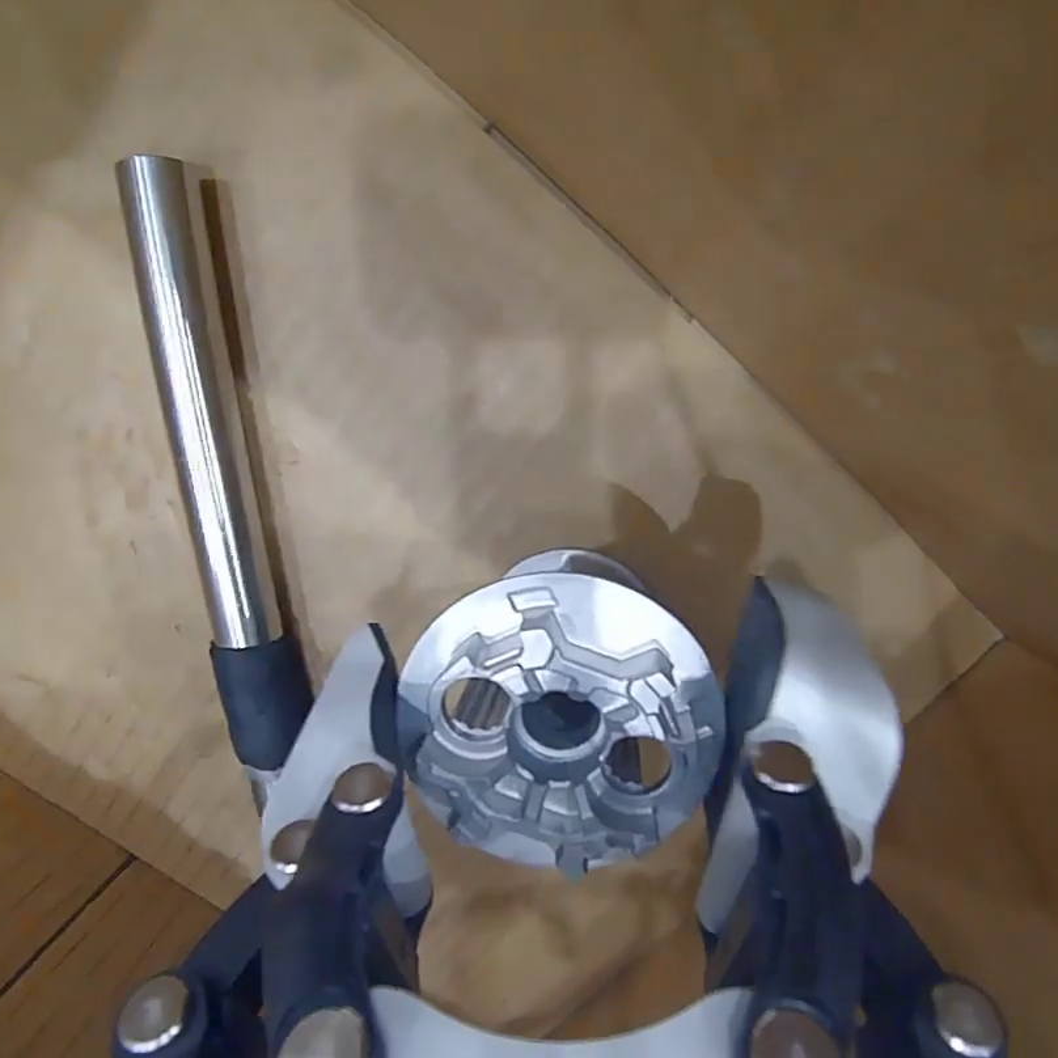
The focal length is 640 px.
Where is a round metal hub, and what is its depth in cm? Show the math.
Pixel: (558, 705)
Opposite edges: (426, 802), (694, 639)
Apparent size = √((694 − 426)² + (802 − 639)²) = 314 px
Actual size ≈ 5.4 cm
Depth = focal length × actual size ÷ apparent size = 640 × 5.4 ÷ 314 = 11.0 cm
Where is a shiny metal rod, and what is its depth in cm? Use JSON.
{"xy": [156, 186], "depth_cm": 12.0}
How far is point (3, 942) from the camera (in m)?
0.15
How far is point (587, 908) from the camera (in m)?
0.19
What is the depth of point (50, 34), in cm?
12.4
